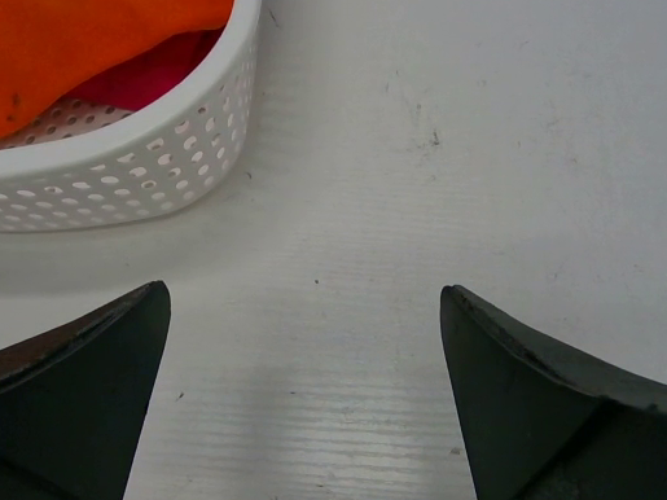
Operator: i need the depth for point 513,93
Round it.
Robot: From the lens, point 513,93 is about 27 cm away.
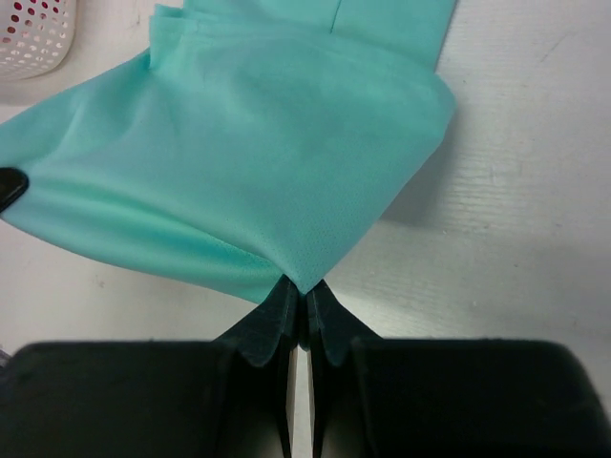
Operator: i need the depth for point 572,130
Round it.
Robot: From the lens, point 572,130 is about 21 cm away.
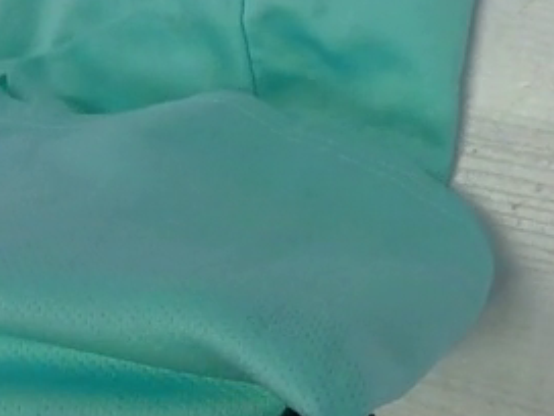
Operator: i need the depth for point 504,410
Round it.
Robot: From the lens, point 504,410 is about 28 cm away.
